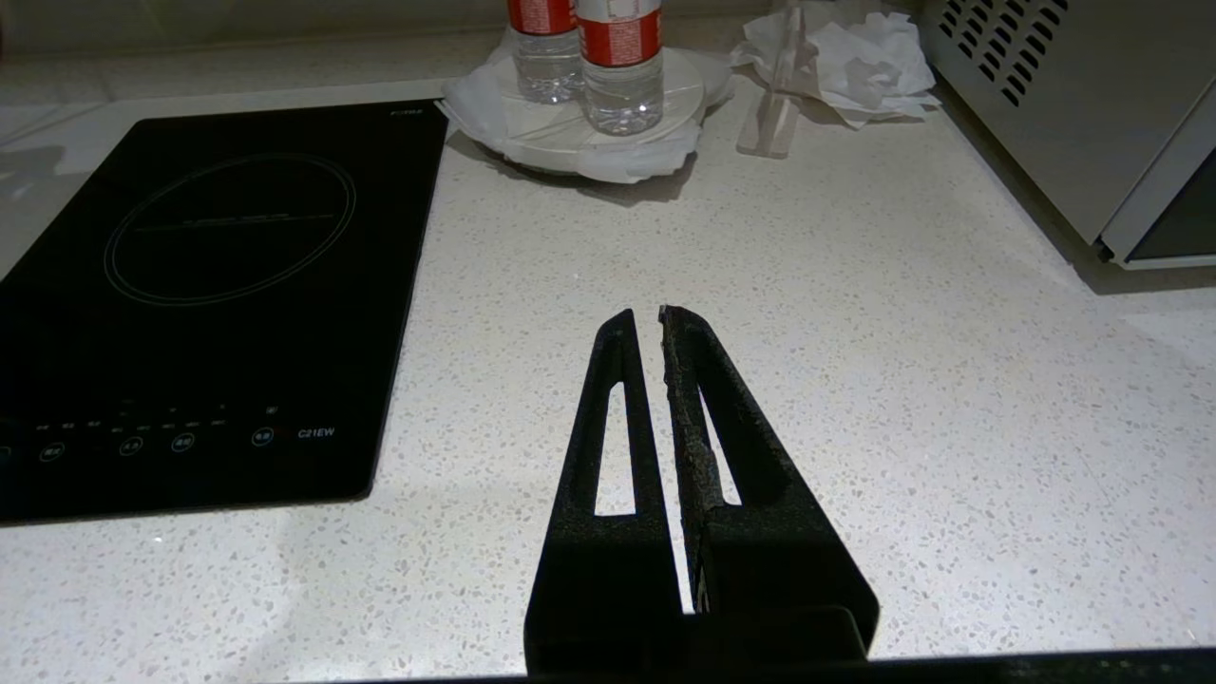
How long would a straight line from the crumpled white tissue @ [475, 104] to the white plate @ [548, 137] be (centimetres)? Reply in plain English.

I get 7.7 cm.

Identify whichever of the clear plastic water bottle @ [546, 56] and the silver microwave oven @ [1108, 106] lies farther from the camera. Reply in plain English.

The farther one is the clear plastic water bottle.

